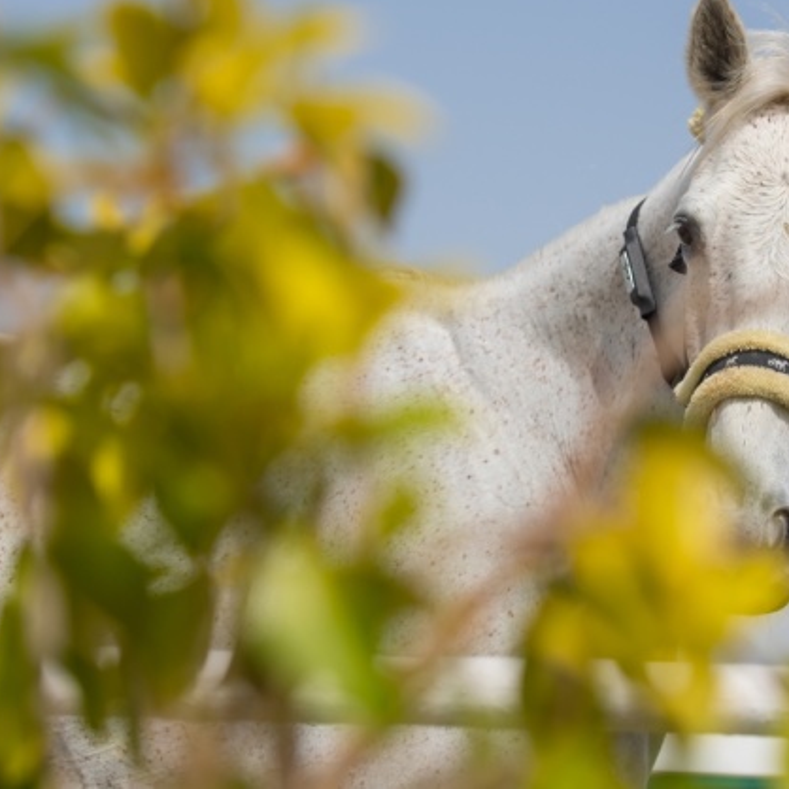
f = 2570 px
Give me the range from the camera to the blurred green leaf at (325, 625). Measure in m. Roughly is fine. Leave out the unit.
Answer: 0.57
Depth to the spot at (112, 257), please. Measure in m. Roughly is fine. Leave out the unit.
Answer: 0.60
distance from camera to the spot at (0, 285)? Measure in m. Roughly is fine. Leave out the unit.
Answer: 0.60
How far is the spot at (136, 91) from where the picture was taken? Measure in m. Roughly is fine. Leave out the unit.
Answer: 0.59
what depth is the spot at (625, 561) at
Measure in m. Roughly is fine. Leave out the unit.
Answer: 0.59
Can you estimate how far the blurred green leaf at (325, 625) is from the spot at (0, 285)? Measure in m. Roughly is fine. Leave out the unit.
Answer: 0.11
